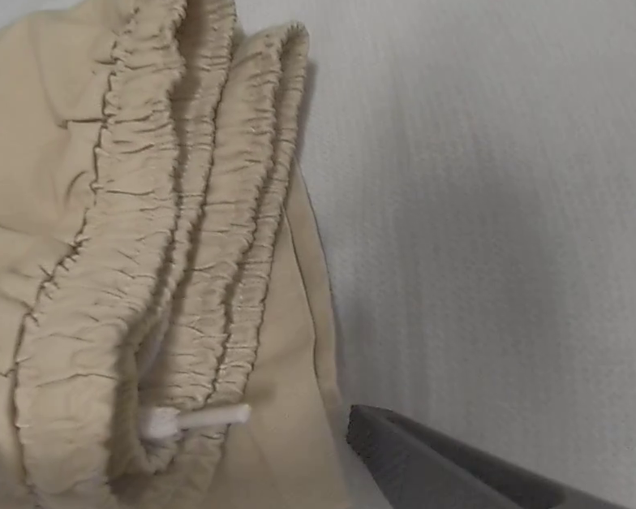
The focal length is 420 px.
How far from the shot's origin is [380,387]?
4.05 inches

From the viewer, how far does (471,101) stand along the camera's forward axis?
0.406 ft

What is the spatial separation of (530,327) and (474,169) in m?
0.04

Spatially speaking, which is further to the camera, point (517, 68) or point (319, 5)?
point (319, 5)

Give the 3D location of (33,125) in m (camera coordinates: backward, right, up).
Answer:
(-0.121, -0.098, 0.046)

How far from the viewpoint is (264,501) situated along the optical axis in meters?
0.09

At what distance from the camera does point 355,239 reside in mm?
118

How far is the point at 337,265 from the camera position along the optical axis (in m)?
0.12

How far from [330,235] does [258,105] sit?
41 millimetres

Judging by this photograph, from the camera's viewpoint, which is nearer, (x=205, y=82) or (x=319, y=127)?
(x=205, y=82)

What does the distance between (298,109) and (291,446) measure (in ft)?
0.31

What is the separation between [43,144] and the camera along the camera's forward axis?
4.60 inches

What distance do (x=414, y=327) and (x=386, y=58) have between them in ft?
0.28

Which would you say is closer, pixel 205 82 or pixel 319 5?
pixel 205 82

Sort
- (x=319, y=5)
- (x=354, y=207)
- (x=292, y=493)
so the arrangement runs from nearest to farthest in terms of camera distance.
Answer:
1. (x=292, y=493)
2. (x=354, y=207)
3. (x=319, y=5)

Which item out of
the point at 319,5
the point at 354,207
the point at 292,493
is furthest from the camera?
the point at 319,5

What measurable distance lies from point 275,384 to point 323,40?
117 mm

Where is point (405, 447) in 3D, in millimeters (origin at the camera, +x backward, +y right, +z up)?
(-81, 18, -36)

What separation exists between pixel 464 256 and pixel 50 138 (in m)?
0.13

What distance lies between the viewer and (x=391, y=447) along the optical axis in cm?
8.4

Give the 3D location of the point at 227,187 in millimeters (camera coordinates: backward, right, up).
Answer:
(-106, -22, 17)

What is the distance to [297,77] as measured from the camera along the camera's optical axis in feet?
0.42

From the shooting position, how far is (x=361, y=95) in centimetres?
13.4
